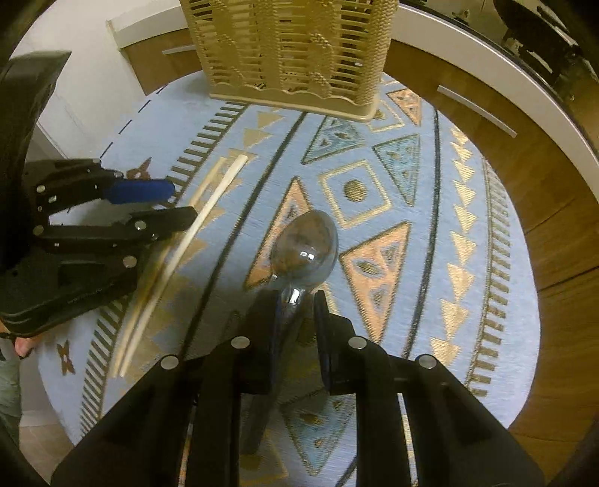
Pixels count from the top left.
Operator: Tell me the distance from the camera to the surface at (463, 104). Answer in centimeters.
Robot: 21.5 cm
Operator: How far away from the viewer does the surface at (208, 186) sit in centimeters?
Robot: 16.7 cm
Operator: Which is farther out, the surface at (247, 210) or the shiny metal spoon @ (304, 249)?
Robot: the surface at (247, 210)
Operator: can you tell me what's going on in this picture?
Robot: two black robot grippers are over a round table with a blue patterned cover, with a spoon, a pair of light-colored chopsticks and a tan slotted basket on it.
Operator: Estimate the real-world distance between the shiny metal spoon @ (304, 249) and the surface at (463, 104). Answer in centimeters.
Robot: 31.2 cm
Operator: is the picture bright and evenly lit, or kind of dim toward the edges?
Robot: kind of dim toward the edges
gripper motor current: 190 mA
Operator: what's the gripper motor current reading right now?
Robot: 190 mA
